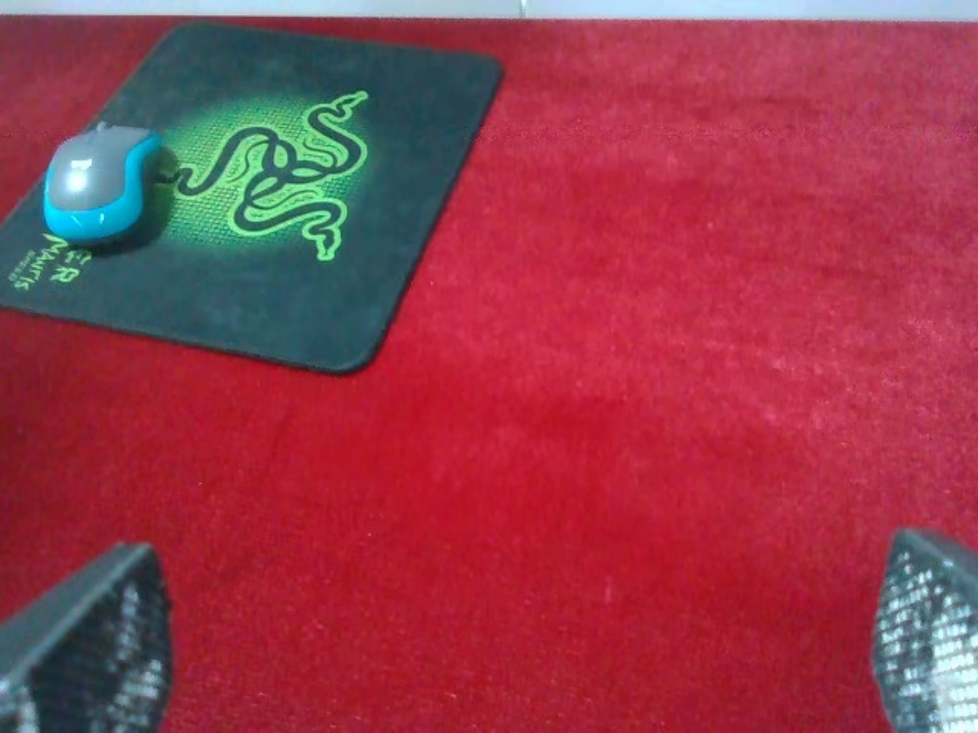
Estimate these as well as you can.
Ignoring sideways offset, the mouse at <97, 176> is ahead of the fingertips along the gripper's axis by 367 mm.
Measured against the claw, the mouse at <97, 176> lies left.
